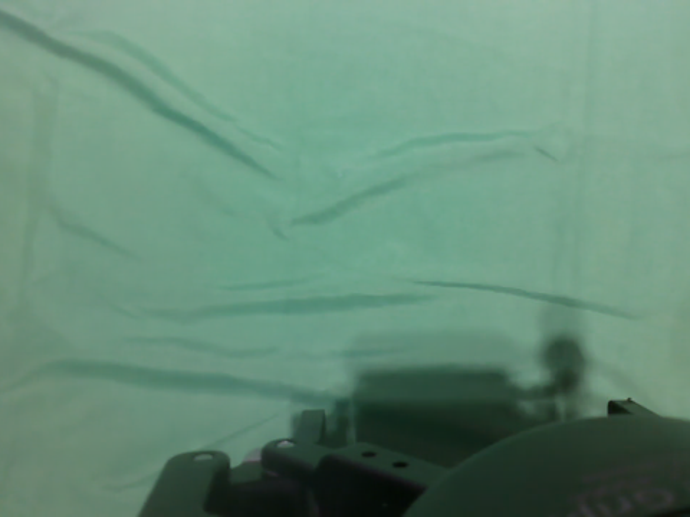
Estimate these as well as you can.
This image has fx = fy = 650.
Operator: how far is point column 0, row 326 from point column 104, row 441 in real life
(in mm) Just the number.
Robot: 101
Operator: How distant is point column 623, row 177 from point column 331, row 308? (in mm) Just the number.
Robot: 206
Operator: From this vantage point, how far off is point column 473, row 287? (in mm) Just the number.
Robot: 422
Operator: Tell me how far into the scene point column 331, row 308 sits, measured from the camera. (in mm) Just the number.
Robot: 423
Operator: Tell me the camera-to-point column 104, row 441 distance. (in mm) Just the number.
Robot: 427
